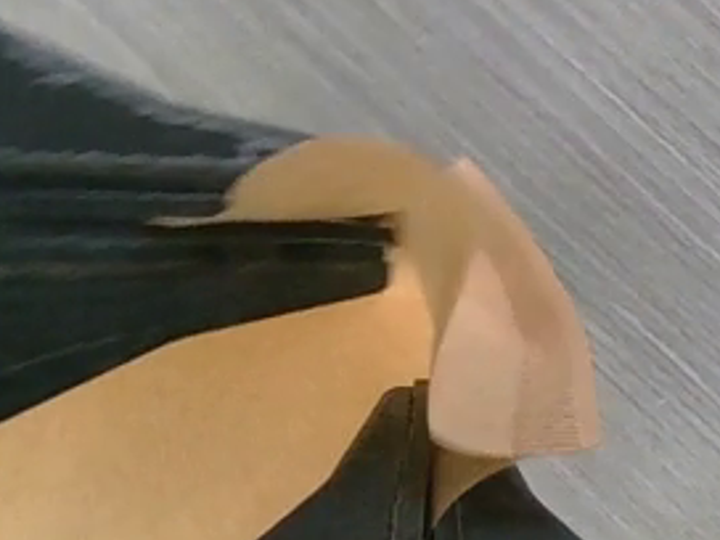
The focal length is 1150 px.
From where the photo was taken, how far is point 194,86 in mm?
412

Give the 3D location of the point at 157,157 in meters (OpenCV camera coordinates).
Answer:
(-0.019, -0.010, 0.109)

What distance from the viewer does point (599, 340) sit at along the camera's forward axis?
38.8 centimetres

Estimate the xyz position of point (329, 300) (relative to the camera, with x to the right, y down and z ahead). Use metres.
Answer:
(-0.003, 0.003, 0.128)

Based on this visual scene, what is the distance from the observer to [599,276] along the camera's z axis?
39.0 centimetres

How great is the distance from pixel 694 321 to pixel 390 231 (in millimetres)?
274

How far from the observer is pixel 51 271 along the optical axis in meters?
0.099

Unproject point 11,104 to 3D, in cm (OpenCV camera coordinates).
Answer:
(-2.8, -1.3, 9.6)

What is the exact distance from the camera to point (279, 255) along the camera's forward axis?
0.122 m

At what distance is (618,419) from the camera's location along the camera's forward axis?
38.6cm

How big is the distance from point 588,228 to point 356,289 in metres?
0.272

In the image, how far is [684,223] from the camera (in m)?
0.387

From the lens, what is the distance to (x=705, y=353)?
38.3 centimetres

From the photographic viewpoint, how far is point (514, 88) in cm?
39.7

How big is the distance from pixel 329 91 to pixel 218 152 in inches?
11.59

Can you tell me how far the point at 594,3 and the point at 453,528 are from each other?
32.8 cm
